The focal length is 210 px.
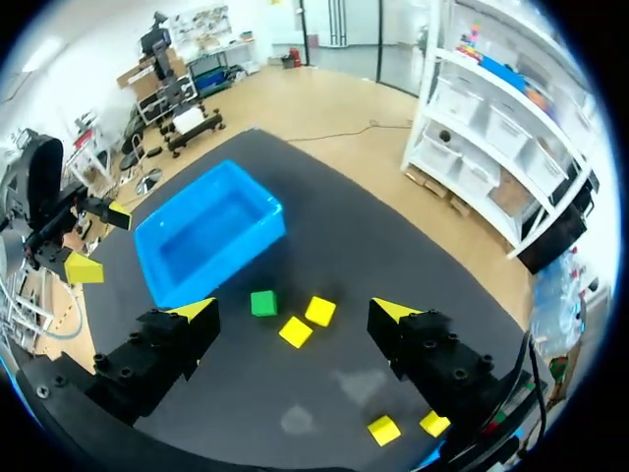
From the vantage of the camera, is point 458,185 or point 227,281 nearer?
point 227,281

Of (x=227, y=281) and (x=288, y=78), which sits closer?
(x=227, y=281)

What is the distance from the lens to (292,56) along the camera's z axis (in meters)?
2.95

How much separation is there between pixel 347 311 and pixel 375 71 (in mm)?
3488

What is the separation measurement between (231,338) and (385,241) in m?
0.28

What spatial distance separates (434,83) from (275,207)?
130.2 centimetres

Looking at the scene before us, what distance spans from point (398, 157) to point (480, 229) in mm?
828

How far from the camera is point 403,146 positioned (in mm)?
1509

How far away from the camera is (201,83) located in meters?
2.54

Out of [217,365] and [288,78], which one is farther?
[288,78]

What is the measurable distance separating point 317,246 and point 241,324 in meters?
0.17

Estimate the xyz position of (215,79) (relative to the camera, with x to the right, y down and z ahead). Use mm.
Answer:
(-1488, -2591, 2654)

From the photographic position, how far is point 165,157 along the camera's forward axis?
1.76 m

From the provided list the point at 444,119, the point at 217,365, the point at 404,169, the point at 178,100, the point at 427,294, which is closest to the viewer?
the point at 217,365

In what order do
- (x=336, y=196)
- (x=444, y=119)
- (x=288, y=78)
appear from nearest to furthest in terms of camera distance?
(x=336, y=196)
(x=444, y=119)
(x=288, y=78)

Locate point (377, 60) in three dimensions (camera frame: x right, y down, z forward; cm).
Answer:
(113.7, -254.7, 219.5)

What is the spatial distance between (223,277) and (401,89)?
3270 millimetres

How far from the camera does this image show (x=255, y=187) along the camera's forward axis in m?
0.31

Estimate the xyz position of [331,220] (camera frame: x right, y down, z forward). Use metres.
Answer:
(0.049, -0.015, 0.347)

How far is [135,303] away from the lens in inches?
11.12

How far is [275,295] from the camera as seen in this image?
275 millimetres

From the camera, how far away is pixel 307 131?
168.6cm

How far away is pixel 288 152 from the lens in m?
0.46
